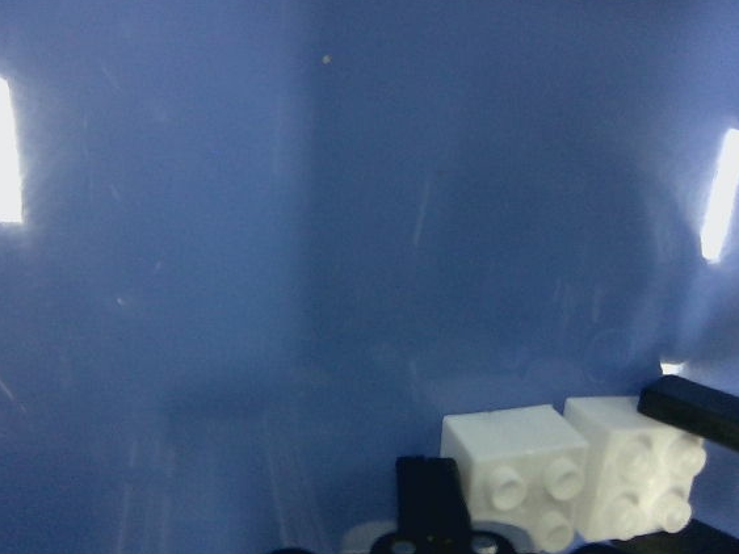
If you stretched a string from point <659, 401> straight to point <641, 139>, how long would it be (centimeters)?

6.8 centimeters.

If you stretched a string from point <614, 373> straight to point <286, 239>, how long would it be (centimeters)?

10.1 centimeters.

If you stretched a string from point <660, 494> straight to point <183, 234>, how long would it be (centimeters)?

13.9 centimeters.

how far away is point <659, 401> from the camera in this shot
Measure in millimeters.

160 millimeters.

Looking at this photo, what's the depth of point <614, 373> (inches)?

6.7 inches.

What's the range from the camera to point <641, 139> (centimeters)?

15.0 centimeters.

